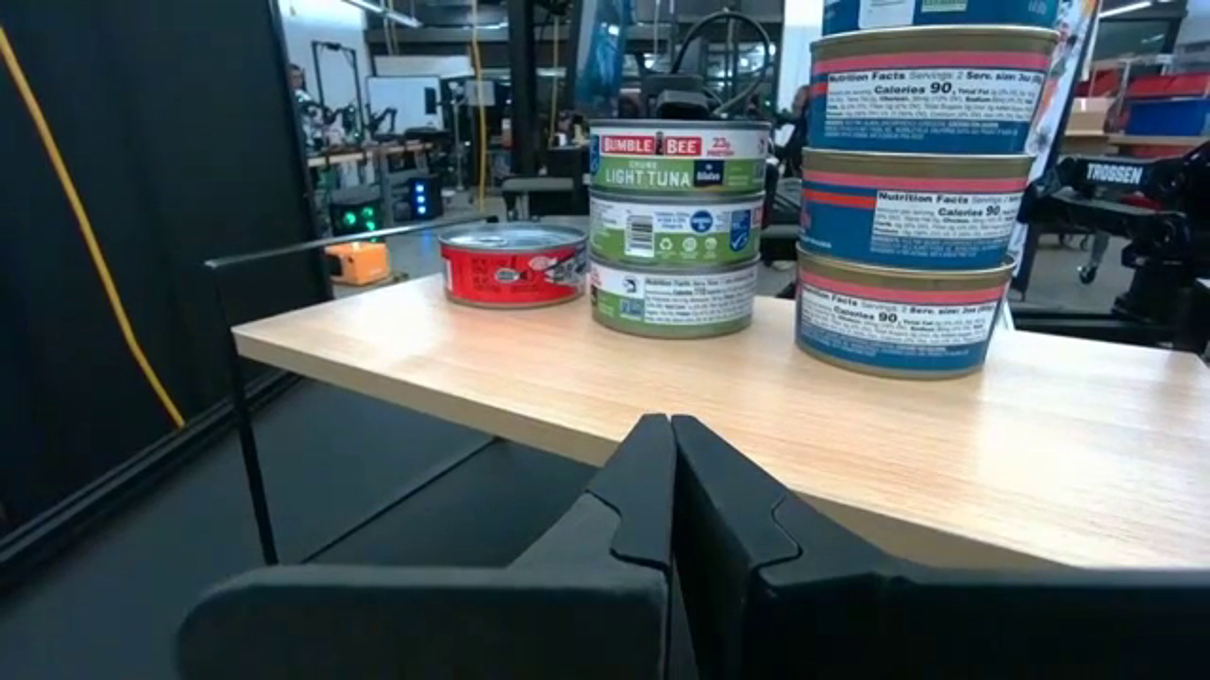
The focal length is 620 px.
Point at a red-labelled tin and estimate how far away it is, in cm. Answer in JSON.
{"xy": [515, 263], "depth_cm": 32.6}
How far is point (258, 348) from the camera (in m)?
0.289
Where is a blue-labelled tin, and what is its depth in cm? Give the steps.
Pixel: (910, 210)
Edge pixels: (914, 267), (918, 155)
Apparent size = √((918 - 914)² + (267 - 155)²) = 112 px
Physical size ≈ 3.9 cm
Depth = focal length · physical size / apparent size = 620 · 3.9 / 112 = 21.6 cm
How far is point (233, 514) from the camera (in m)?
0.402
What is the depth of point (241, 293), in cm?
174.5
